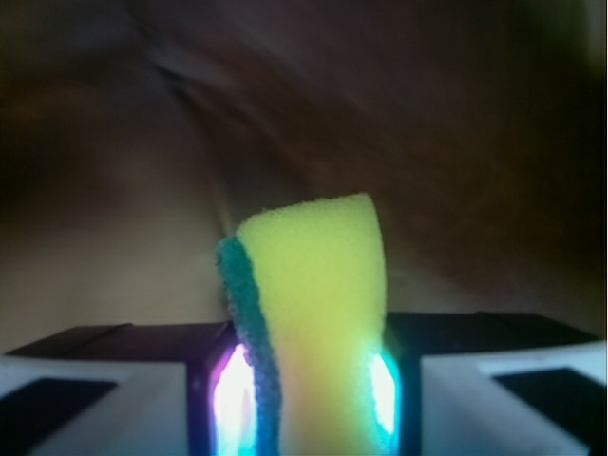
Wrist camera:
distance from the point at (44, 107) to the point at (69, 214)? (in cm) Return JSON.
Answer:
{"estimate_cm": 4}
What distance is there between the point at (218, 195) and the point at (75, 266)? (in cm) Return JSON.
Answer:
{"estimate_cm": 5}
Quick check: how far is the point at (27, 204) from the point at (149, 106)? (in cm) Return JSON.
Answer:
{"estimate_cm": 5}
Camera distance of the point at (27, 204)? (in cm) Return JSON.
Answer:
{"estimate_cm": 10}
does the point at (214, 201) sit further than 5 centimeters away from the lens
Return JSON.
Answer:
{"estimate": true}
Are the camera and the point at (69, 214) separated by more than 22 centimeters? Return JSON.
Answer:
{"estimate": false}
